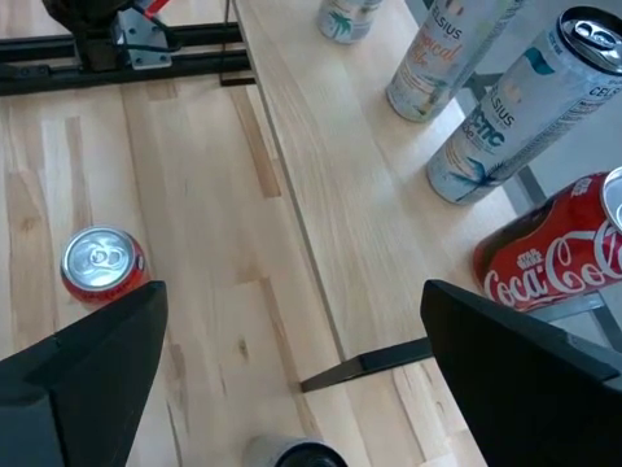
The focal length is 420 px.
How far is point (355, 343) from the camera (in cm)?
30.3
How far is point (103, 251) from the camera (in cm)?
32.4
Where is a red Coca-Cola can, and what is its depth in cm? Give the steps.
Location: (599, 238)
Edges: (563, 190), (594, 288)
Size in pixels = sqrt((594 - 563)**2 + (288 - 190)**2) = 103 px
Physical size ~ 6.3 cm
Depth = focal length * physical size / size in pixels = 420 * 6.3 / 103 = 25.7 cm
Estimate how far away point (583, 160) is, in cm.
176.2
